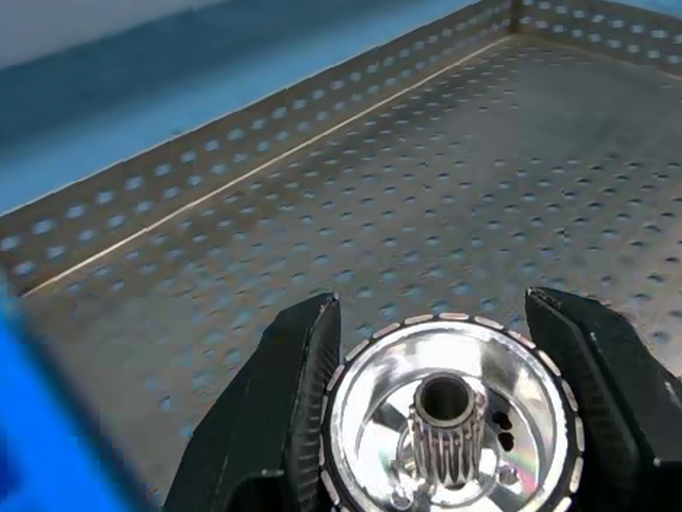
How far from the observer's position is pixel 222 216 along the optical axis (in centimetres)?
33.6

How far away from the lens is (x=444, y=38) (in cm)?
43.3

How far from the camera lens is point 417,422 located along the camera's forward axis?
0.071 m

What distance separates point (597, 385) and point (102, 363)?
24.2 centimetres

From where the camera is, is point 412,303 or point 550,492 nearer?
point 550,492

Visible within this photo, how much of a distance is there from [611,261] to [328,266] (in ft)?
0.467

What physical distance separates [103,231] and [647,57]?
15.42 inches

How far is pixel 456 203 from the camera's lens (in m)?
0.329

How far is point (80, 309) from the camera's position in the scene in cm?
29.3

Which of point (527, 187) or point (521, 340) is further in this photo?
point (527, 187)

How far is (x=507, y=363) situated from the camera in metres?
0.079

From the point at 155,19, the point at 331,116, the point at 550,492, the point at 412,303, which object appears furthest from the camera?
the point at 155,19

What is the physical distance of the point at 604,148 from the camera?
0.356m

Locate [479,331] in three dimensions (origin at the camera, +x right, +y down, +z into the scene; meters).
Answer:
(0.020, 0.011, 0.083)

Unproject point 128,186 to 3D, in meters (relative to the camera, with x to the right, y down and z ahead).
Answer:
(-0.114, -0.038, 0.319)

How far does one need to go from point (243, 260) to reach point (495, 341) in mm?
239

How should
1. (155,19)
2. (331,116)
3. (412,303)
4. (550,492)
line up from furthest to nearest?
(155,19)
(331,116)
(412,303)
(550,492)

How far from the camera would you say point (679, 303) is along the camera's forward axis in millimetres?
257

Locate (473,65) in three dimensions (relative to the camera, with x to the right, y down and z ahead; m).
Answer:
(0.106, -0.152, 0.450)

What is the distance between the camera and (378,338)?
0.280 feet

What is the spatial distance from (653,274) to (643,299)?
0.019 metres

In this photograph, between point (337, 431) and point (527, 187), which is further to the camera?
point (527, 187)

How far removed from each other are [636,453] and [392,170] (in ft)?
1.000
